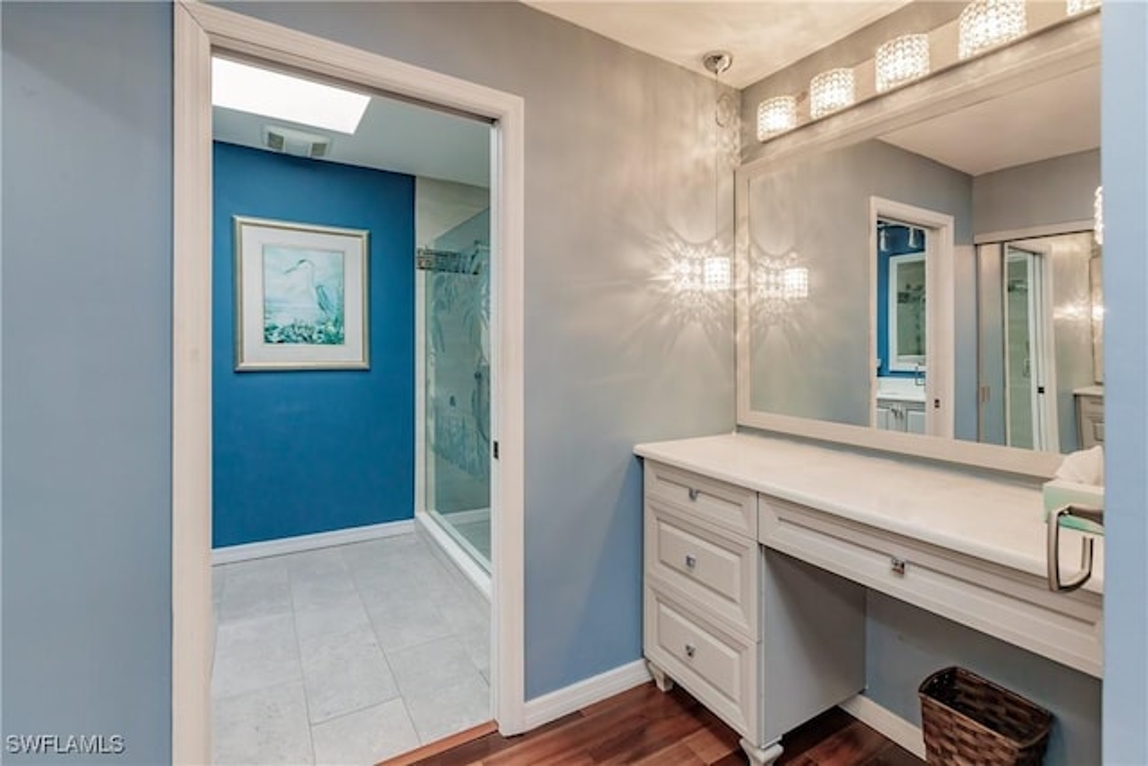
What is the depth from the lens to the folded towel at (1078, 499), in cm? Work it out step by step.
Edge pixels: (1043, 506), (1104, 506)
True size across the view ~ 11.4 cm
Size in pixels = 1104 - 1043 = 61 px
Focal length ~ 520 px
Distance = focal length * true size / size in pixels = 520 * 11.4 / 61 = 97.2 cm
